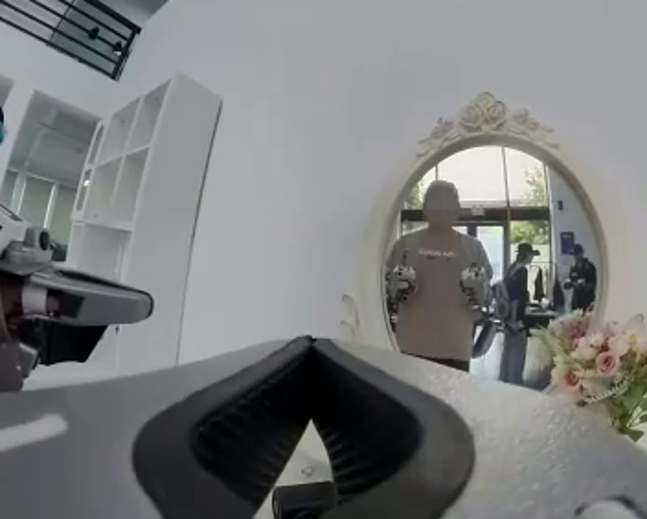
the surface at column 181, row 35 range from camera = 137.0 centimetres
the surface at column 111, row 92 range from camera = 195.6 centimetres
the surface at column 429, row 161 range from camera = 55.5 centimetres
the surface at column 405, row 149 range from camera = 61.6 centimetres
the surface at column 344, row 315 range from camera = 64.2 centimetres
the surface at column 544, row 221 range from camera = 48.3 centimetres
